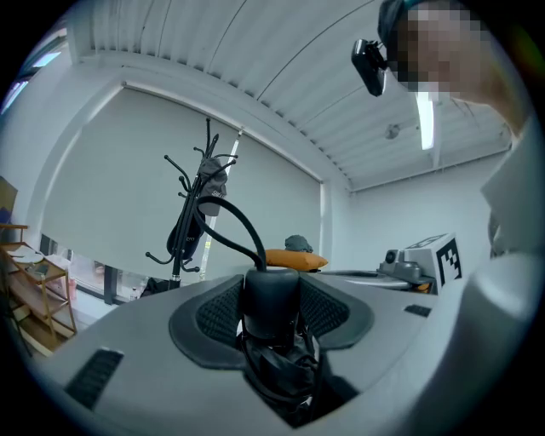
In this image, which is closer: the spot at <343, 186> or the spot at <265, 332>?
the spot at <265, 332>
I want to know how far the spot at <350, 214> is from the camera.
~2.64 m
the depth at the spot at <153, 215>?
~0.84 m
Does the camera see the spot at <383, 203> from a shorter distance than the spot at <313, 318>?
no
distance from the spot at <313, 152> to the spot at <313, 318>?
~2.31 m
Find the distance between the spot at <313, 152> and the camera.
~1.97 m
